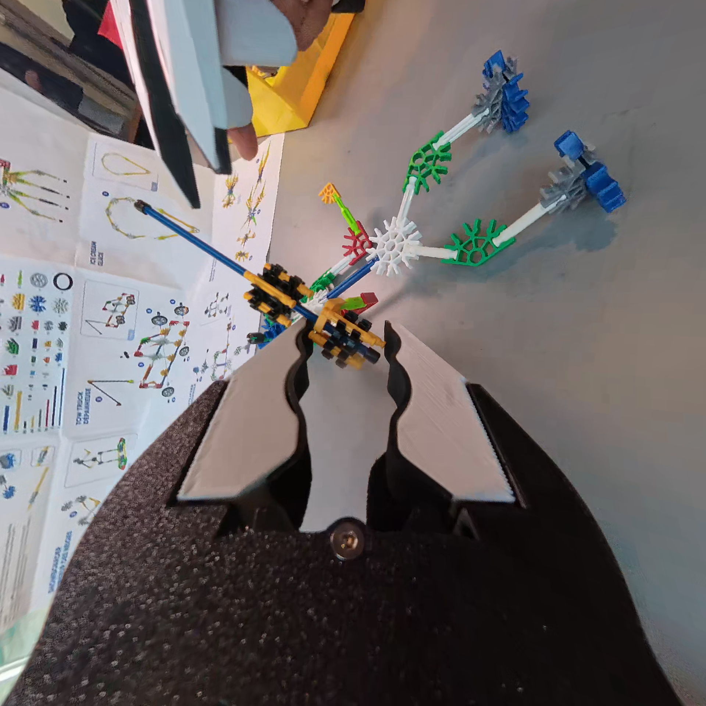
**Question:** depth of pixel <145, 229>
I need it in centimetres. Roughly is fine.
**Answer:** The distance from the camera to pixel <145, 229> is 39 cm.

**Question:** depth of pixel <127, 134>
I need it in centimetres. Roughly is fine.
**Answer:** The distance from the camera to pixel <127, 134> is 172 cm.

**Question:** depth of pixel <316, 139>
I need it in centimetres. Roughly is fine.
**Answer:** The distance from the camera to pixel <316, 139> is 32 cm.

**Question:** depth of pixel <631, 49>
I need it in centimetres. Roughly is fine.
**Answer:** The distance from the camera to pixel <631, 49> is 15 cm.

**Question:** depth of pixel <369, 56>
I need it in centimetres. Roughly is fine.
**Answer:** The distance from the camera to pixel <369, 56> is 29 cm.

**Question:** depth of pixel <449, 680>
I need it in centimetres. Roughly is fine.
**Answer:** The distance from the camera to pixel <449, 680> is 4 cm.

